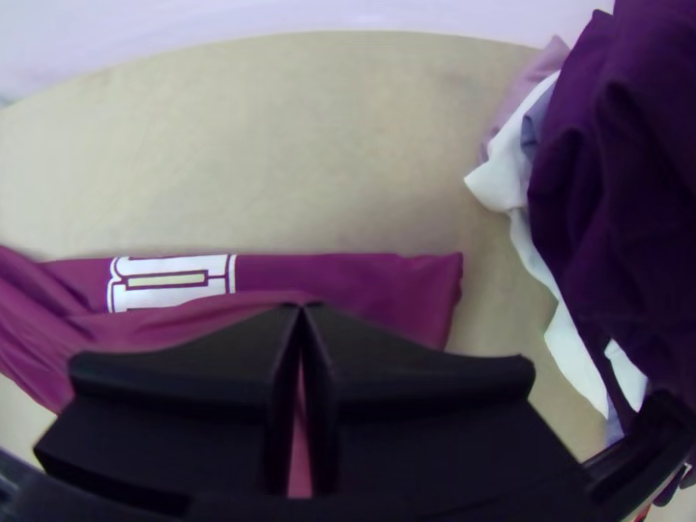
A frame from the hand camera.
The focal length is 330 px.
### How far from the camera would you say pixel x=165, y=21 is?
22.7 cm

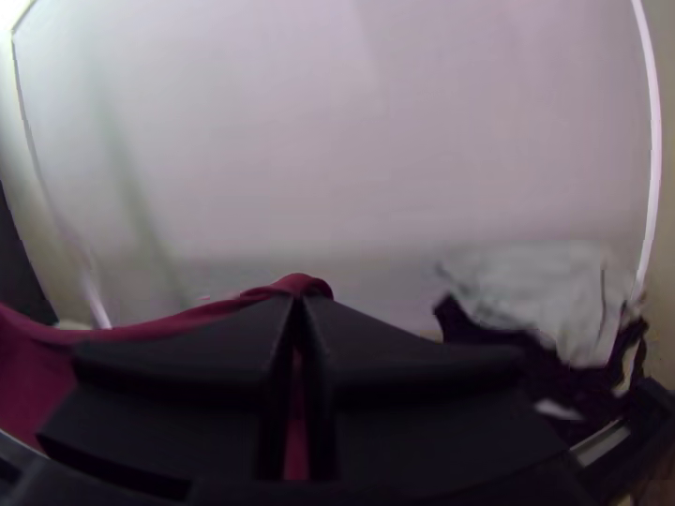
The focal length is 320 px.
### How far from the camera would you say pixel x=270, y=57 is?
54.8 cm

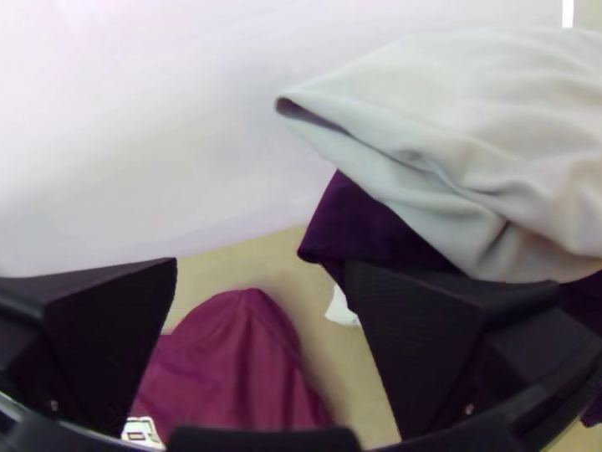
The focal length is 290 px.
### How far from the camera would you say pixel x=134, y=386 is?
6.6 cm

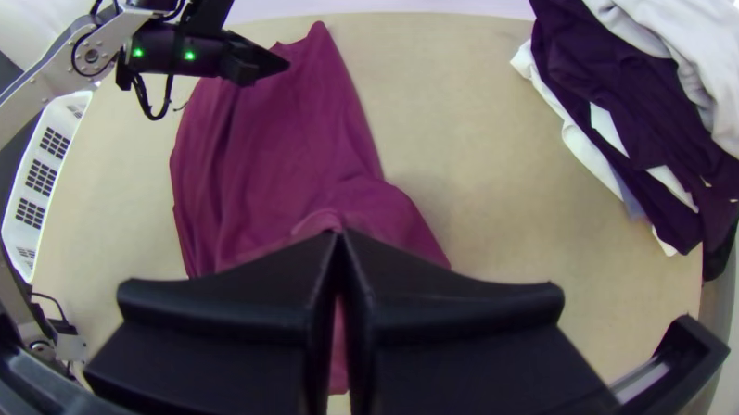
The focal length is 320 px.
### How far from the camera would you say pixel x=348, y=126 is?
37.4 cm

